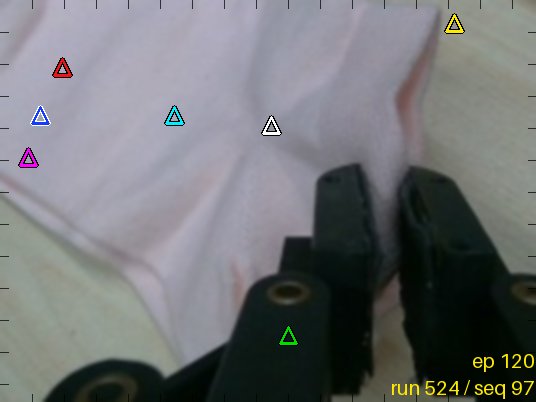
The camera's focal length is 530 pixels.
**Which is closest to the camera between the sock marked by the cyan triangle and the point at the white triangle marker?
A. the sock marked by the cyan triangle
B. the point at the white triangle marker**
B

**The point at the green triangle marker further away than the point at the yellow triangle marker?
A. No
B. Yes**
A

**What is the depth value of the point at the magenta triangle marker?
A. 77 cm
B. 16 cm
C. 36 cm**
B

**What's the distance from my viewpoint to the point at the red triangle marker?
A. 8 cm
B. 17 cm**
B

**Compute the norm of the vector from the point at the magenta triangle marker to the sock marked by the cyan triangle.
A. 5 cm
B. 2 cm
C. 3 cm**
A

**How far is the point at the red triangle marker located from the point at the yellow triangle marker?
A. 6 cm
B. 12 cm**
B

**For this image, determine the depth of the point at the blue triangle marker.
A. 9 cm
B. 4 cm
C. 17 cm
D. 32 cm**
C

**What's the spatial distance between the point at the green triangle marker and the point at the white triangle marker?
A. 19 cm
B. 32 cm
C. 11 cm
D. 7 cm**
D

